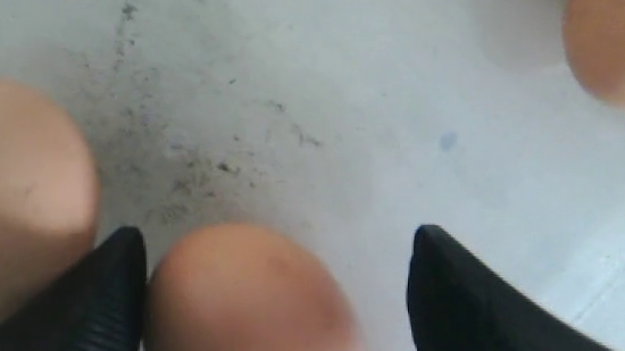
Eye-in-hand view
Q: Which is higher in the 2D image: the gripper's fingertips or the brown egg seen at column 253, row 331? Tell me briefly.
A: The gripper's fingertips are higher in the 2D image.
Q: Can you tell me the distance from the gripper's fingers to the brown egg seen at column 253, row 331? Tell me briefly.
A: Around 2.6 centimetres, I'd say.
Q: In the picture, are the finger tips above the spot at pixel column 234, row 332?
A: Yes.
